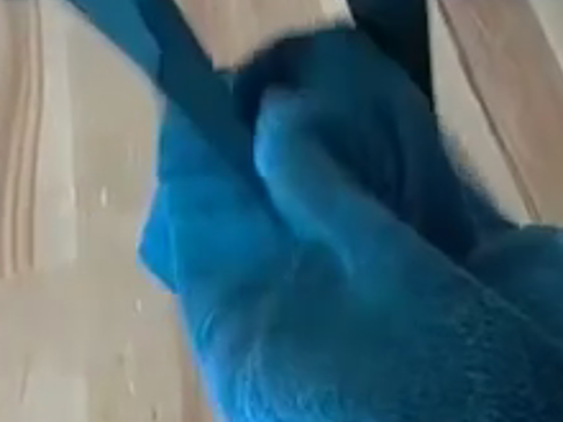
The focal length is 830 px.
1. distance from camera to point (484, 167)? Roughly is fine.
About 36 centimetres
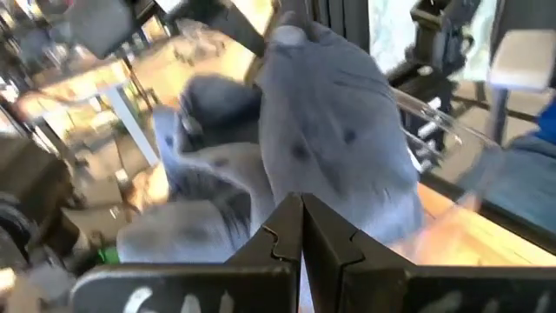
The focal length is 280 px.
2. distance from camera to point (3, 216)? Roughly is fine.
About 21 centimetres
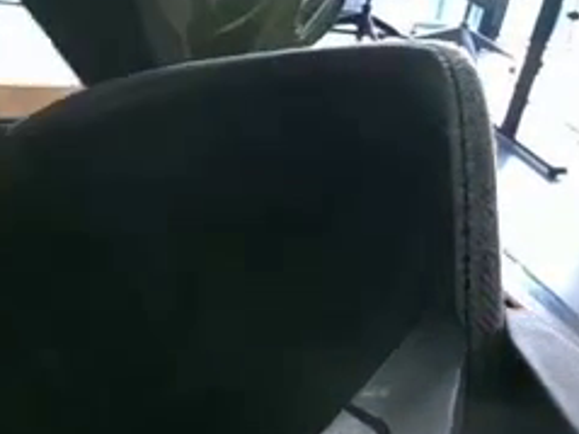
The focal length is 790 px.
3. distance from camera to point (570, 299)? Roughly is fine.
About 234 centimetres
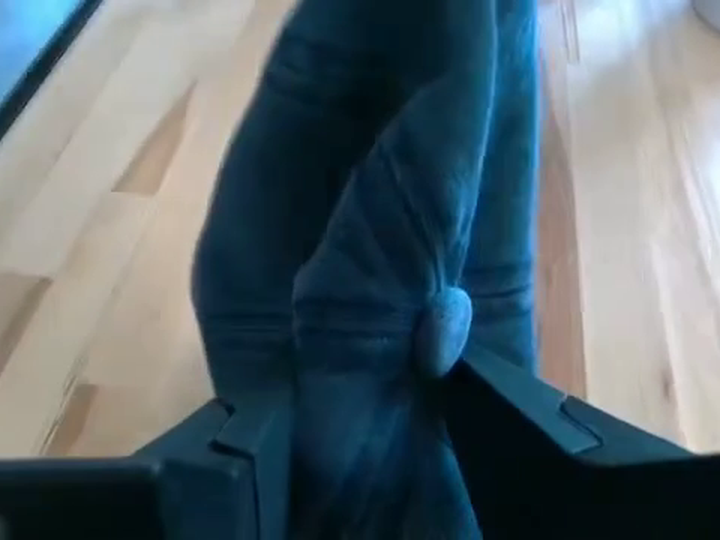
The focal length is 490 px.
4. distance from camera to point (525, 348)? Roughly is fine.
About 11 centimetres
